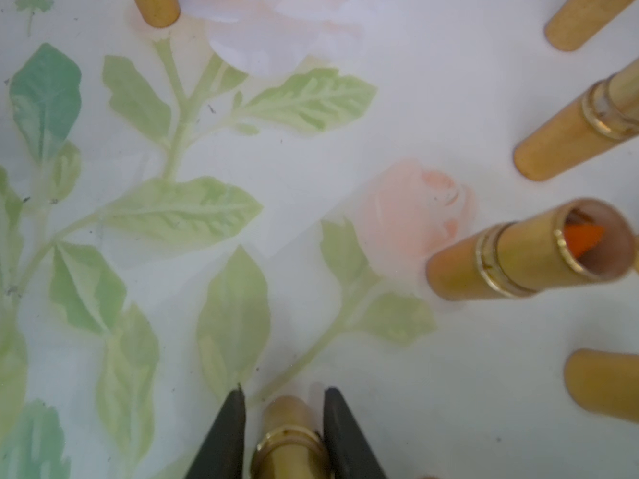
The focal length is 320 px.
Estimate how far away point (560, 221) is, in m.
0.07
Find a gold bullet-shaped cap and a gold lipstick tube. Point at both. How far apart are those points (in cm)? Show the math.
Gold bullet-shaped cap: at (289, 466), depth ≈ 6.5 cm
Gold lipstick tube: at (616, 120), depth ≈ 9.7 cm
Offset in the image plane ≈ 12.4 cm
Depth offset = 9.7 - 6.5 = 3.2 cm
Total distance = sqrt(offset in the image plane^2 + depth offset^2) = sqrt(12.4^2 + 3.2^2) = 12.8 cm
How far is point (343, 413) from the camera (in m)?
0.08
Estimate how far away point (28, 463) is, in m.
0.10
